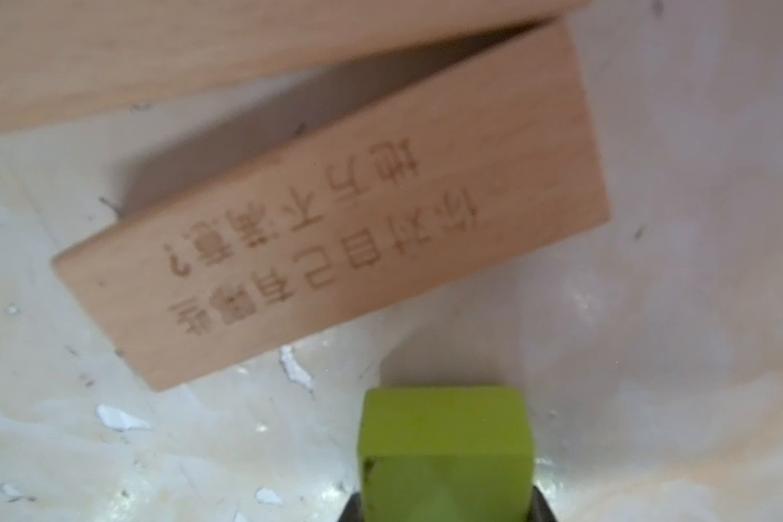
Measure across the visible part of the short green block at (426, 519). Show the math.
Physical span: about 3.0 cm
Edges: (365, 519), (525, 519)
Apparent span = 525 - 365 = 160 px
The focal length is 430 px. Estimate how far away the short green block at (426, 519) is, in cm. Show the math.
Depth = focal length * physical span / apparent span = 430 * 3.0 / 160 = 8.1 cm
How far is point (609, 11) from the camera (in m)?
0.061
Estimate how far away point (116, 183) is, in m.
0.071
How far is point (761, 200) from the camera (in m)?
0.073
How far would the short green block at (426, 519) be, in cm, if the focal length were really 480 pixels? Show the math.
Depth = focal length * physical span / apparent span = 480 * 3.0 / 160 = 9.0 cm
